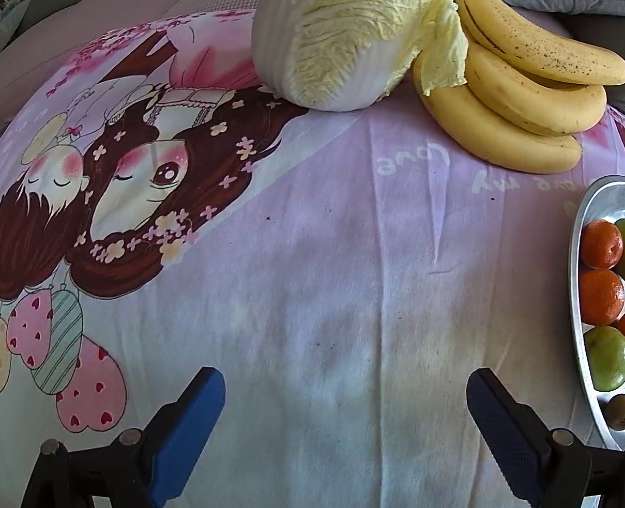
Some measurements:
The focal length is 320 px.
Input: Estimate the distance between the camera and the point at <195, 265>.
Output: The estimated depth of the point at <195, 265> from the camera is 17.8 cm.
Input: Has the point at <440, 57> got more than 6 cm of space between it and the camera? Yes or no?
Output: Yes.
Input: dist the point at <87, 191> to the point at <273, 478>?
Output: distance from the point at <87, 191> to the point at <273, 478> is roughly 24.5 cm
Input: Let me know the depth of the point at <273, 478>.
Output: From the viewpoint of this photo, the point at <273, 478> is 13.0 cm away.
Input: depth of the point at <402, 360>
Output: From the look of it, the point at <402, 360> is 15.3 cm from the camera.
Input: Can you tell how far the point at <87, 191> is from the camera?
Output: In this image, the depth of the point at <87, 191> is roughly 20.8 cm.
